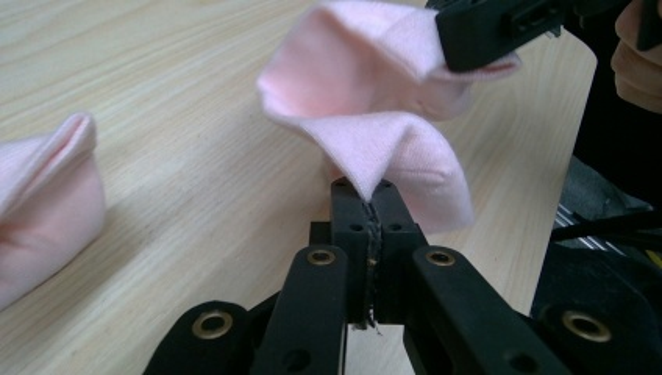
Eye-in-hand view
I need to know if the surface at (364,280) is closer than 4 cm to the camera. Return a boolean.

False

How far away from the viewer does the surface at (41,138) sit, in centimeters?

Approximately 9.3 cm

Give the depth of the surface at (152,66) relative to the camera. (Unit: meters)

Approximately 0.165 m

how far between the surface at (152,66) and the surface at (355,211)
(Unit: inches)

Approximately 5.5 in

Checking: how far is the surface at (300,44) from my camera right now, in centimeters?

Approximately 10.2 cm

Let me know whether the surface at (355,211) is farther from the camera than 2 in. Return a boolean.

True

